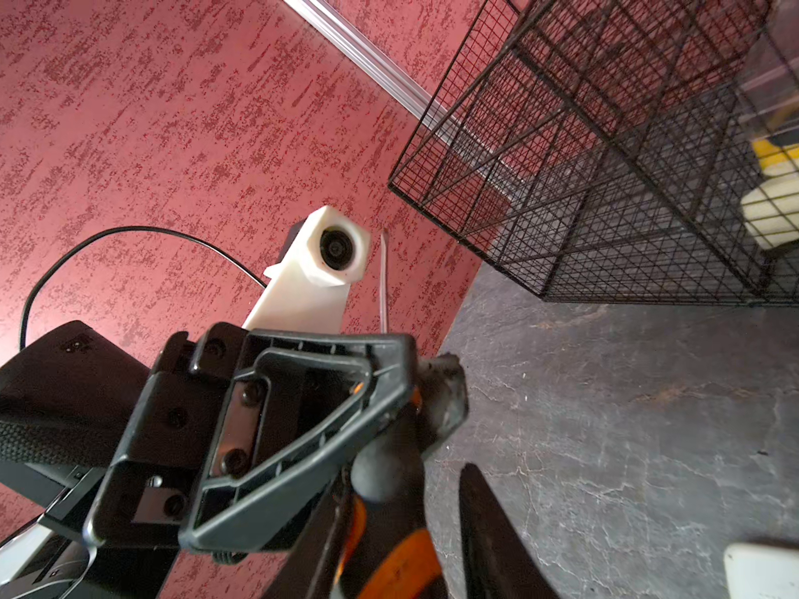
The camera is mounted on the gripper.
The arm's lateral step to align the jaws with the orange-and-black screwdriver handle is 0.2cm to the left.
